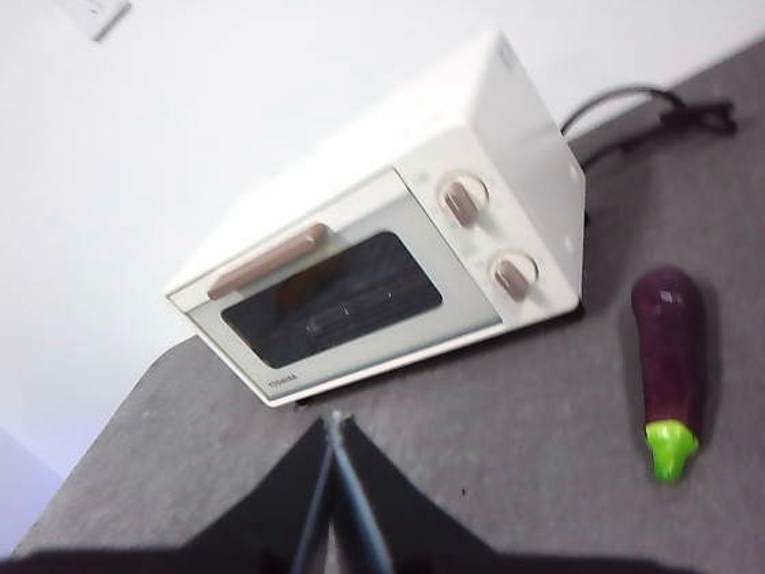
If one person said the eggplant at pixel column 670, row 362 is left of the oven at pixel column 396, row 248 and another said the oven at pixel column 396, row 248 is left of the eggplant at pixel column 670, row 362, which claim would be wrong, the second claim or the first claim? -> The first claim
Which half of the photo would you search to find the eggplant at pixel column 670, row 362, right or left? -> Right
